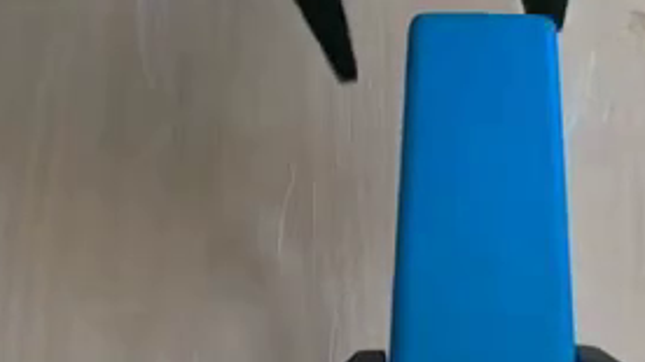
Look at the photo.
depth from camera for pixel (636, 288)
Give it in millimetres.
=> Depth: 216 millimetres.
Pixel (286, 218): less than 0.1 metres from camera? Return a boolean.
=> False
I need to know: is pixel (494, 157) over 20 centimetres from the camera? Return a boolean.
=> False
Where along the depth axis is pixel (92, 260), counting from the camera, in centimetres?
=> Looks like 18 centimetres.
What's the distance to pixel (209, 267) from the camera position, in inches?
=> I'd say 7 inches.
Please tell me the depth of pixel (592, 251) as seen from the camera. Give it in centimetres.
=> Roughly 22 centimetres.
